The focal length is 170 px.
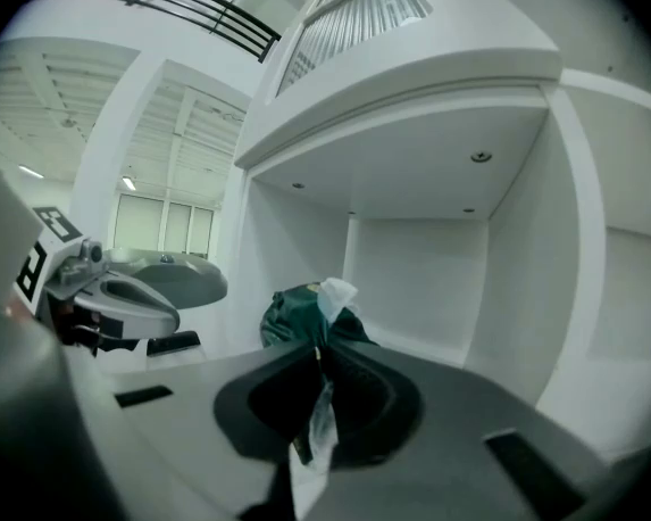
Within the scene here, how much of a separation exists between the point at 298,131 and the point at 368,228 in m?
0.253

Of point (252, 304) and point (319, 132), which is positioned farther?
point (252, 304)

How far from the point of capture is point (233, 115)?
4.570 feet

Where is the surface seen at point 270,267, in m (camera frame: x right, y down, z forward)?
(-0.073, 0.010, 0.225)

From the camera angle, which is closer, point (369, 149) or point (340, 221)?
point (369, 149)

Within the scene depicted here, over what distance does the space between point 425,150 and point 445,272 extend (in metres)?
0.222

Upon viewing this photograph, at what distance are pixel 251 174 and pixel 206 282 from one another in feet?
1.547

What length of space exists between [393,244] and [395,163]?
20.7 cm

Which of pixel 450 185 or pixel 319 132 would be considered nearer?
pixel 319 132

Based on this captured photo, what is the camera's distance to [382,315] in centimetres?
32.4

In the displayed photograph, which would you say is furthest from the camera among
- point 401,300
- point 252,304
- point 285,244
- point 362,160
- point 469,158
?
point 401,300

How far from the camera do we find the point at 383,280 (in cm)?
32.4

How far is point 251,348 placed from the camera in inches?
8.47

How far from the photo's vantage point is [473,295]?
0.716ft

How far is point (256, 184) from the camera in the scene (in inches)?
7.47

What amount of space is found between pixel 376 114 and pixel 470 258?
25.5 cm

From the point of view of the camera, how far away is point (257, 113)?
0.158 m

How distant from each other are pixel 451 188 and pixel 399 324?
250mm

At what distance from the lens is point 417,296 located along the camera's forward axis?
0.282 m

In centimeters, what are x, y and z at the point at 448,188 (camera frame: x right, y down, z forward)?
(12.3, -7.1, 14.4)

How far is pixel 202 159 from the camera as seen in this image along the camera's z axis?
2195 mm

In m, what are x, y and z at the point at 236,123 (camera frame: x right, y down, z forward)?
(-1.027, -1.592, 1.531)

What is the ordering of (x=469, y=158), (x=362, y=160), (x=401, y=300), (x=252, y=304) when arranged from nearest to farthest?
(x=469, y=158) → (x=362, y=160) → (x=252, y=304) → (x=401, y=300)
